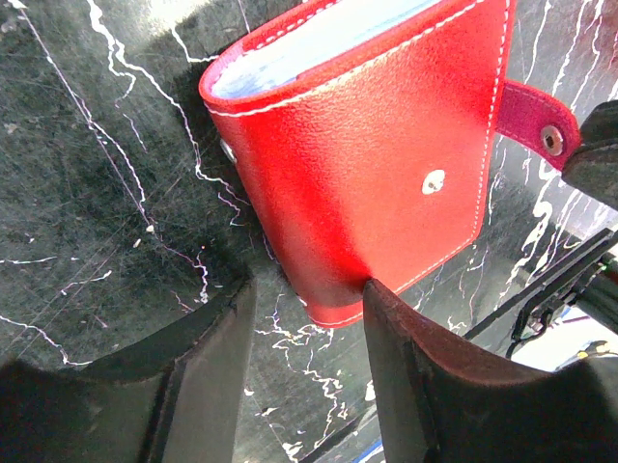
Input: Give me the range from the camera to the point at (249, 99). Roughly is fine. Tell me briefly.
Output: 8 centimetres or so.
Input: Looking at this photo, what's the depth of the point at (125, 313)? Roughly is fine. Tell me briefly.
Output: Depth: 13 centimetres.
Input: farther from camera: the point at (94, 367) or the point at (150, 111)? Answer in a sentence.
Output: It would be the point at (150, 111).
